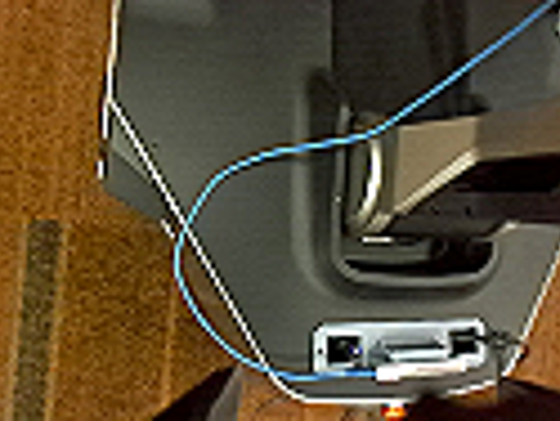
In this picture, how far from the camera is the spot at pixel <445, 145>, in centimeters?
29.7 cm.
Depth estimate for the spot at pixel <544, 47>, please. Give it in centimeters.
55.1 cm.
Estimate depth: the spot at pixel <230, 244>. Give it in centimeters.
39.6 cm.
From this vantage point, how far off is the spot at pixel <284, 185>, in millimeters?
403 mm.
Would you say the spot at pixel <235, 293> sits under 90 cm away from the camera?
Yes.
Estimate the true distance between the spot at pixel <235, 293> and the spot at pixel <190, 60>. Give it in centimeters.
23.4 cm.
